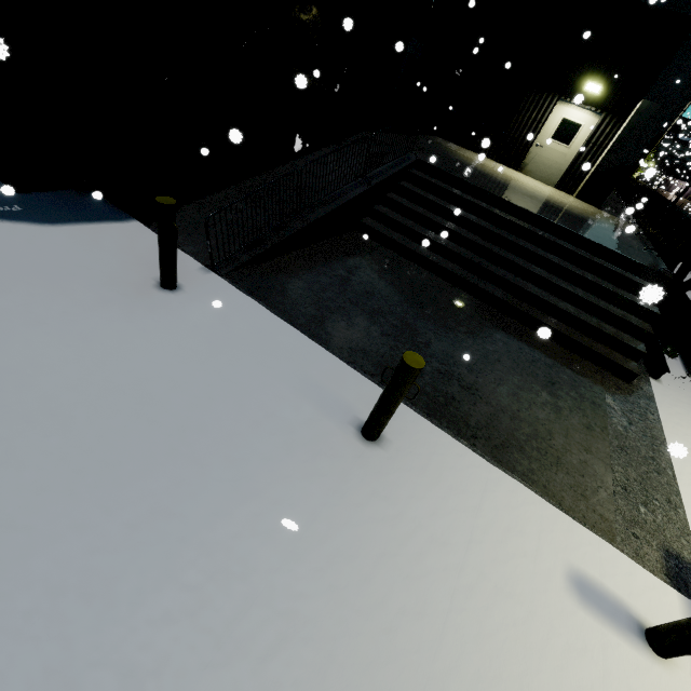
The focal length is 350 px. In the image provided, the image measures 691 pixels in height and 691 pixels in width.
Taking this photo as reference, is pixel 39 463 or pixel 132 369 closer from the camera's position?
pixel 39 463

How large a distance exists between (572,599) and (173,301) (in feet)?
17.2

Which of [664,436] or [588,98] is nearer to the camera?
[664,436]

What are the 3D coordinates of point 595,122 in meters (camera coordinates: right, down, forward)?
(8.58, -7.65, 11.86)

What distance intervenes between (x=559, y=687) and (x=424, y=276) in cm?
627

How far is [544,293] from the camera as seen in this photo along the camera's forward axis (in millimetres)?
7457

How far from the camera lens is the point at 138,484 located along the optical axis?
8.98 feet

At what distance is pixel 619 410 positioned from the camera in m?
5.79

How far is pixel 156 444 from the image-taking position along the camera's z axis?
3.01 m

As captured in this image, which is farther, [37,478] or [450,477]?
[450,477]

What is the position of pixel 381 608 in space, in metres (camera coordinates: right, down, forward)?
(0.27, 1.99, 2.61)

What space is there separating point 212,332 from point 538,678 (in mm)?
4357

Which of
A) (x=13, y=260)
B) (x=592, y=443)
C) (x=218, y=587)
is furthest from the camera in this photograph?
(x=592, y=443)

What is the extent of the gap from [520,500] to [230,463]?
3056 mm

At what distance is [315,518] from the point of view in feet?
9.66

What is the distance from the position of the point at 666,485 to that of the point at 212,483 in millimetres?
5915

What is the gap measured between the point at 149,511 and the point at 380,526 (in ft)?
6.19

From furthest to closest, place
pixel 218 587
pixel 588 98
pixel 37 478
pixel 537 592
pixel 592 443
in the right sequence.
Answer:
pixel 588 98 → pixel 592 443 → pixel 537 592 → pixel 37 478 → pixel 218 587

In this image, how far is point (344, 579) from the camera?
105 inches

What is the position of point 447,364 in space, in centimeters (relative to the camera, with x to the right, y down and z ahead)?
(156, 29, 529)

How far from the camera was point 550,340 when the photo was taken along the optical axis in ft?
22.8

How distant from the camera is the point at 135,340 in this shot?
377 centimetres

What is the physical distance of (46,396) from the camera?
3033 millimetres
